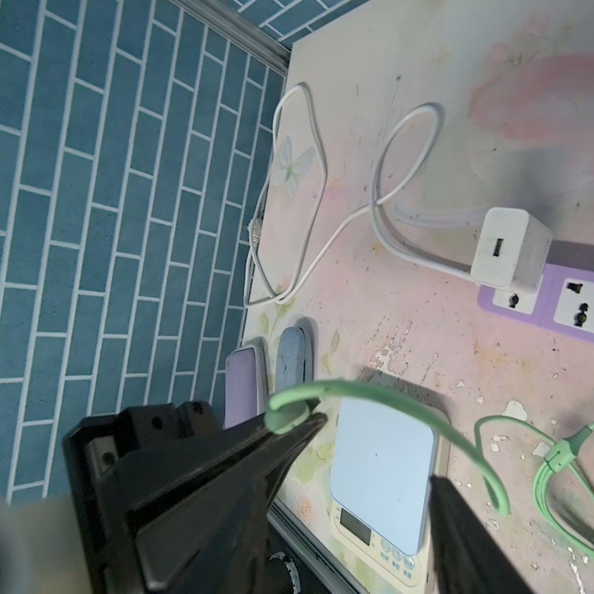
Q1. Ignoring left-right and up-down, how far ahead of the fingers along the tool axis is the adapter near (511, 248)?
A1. 7.0 inches.

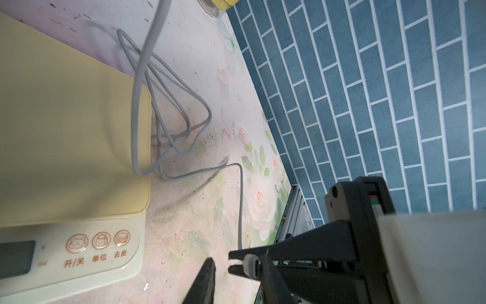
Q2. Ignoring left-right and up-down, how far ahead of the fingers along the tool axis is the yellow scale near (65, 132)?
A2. 2.4 inches.

